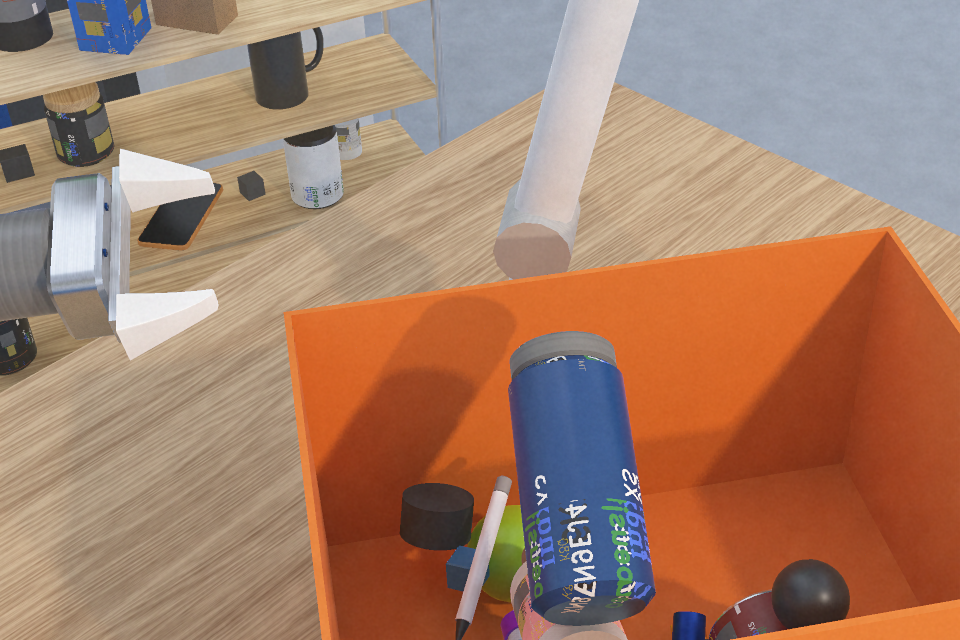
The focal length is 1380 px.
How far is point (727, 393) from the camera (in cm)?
97.0
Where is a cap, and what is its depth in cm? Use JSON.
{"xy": [436, 516], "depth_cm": 90.4}
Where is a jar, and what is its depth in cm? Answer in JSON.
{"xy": [578, 481], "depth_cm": 72.2}
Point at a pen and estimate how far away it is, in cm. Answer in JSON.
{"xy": [482, 556], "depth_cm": 87.7}
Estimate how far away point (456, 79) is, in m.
3.064
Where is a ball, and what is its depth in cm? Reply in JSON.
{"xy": [809, 594], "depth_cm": 80.1}
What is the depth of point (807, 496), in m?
1.016
